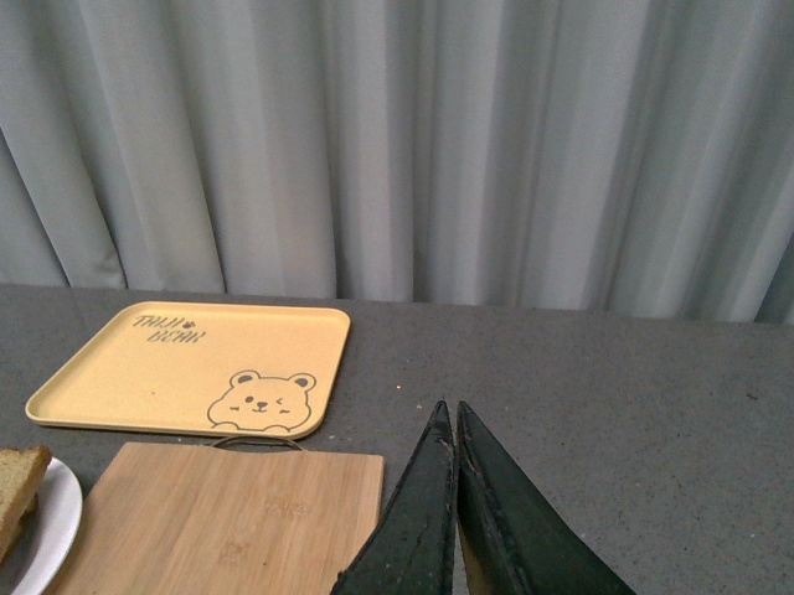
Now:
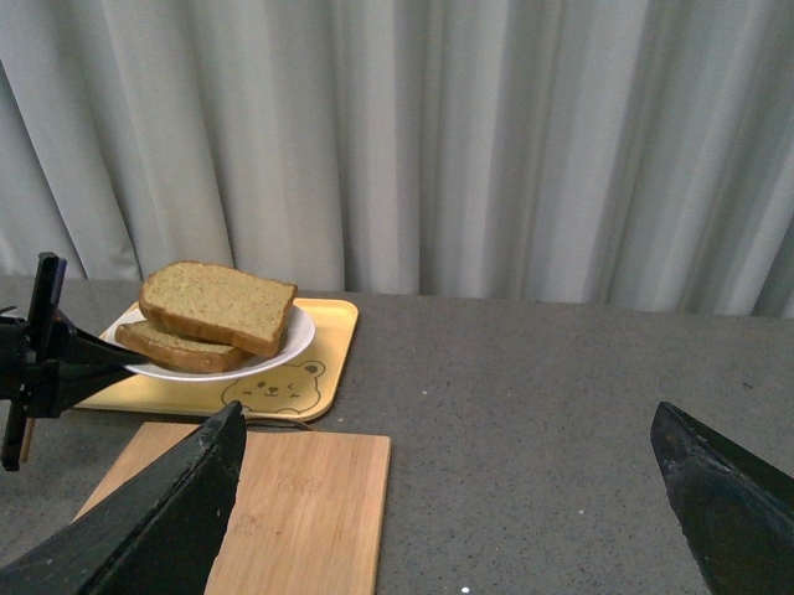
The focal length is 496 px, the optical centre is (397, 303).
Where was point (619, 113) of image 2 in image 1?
[619, 115]
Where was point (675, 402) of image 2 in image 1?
[677, 415]
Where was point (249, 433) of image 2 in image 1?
[236, 453]
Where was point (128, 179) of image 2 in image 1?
[111, 183]
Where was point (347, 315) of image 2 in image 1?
[339, 324]
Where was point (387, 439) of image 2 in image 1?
[380, 458]
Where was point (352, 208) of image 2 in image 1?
[344, 214]
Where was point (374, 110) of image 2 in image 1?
[365, 113]
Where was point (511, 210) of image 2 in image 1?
[507, 214]
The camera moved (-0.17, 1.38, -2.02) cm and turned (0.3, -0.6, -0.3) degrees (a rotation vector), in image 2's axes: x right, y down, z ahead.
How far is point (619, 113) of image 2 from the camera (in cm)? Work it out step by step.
Same point in image 1: (619, 115)
Lens distortion: small
With the camera's turn undone = (619, 115) rotated by (-0.3, 0.6, 0.3) degrees = (626, 118)
Shift in x = 626 - 619 = 7 px, too small to triangulate
Depth by eye ≈ 57.8 cm
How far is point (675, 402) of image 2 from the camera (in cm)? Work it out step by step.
Same point in image 1: (677, 415)
Lens distortion: small
With the camera's turn undone = (677, 415) rotated by (-0.3, 0.6, 0.3) degrees = (684, 420)
Shift in y = 420 - 402 = 18 px
Pixels from centre = 420 - 303 = 117 px
Depth = (focal length · move down - pixels from centre · move ahead) / shift = (496 · 1.38 - 117 · (-2.02)) / 18 = (684.48 - (-236.34)) / 18 = 920.82 / 18 = 51.2 cm
